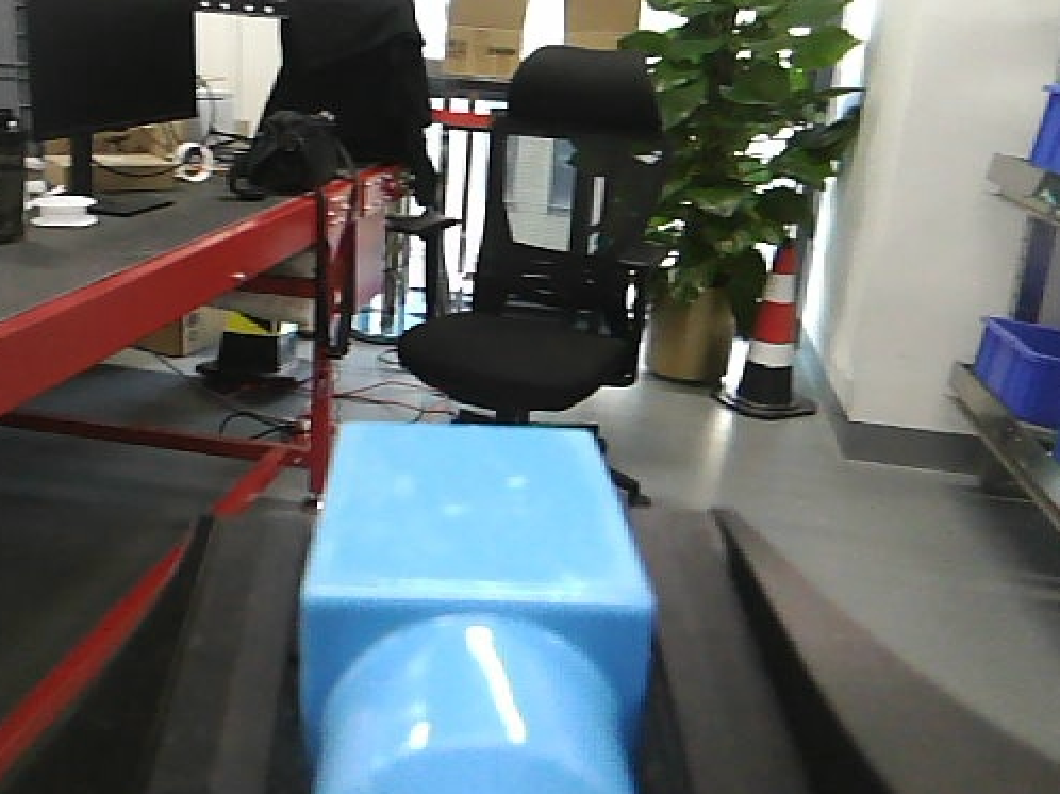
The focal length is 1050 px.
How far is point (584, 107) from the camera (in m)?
2.572
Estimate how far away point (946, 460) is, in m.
2.786
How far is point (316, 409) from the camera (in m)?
2.392
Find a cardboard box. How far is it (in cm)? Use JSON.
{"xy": [488, 13], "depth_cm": 325.9}
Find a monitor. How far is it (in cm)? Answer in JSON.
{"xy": [109, 13], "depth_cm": 185.0}
